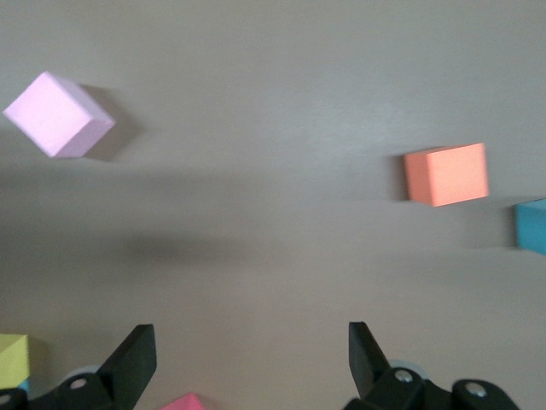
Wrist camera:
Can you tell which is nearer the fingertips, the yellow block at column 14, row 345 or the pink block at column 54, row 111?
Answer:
The pink block.
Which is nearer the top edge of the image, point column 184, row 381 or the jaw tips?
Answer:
The jaw tips.
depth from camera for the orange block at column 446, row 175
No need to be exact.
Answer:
36 cm.
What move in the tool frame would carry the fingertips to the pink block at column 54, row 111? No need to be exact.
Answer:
Left 21 cm, up 14 cm, forward 18 cm.
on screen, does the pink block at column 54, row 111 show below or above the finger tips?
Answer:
Above.
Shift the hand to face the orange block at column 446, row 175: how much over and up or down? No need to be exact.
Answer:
Right 20 cm, up 7 cm.
